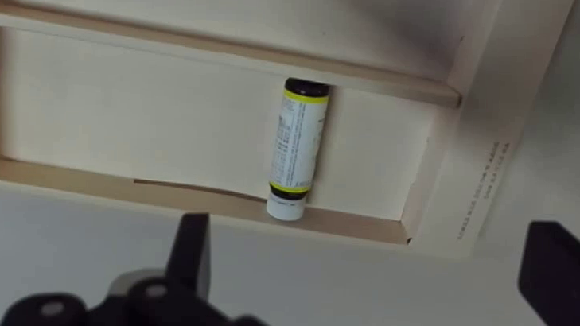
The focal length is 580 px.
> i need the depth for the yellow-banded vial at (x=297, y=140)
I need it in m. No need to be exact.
Around 0.31 metres.
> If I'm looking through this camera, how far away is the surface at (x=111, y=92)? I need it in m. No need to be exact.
The surface at (x=111, y=92) sits about 0.31 metres away.
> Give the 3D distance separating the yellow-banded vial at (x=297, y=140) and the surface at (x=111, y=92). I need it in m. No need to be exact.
It comes to 0.10 metres.
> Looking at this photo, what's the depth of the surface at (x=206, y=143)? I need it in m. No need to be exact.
Approximately 0.32 metres.
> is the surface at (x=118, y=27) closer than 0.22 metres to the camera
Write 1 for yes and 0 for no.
0
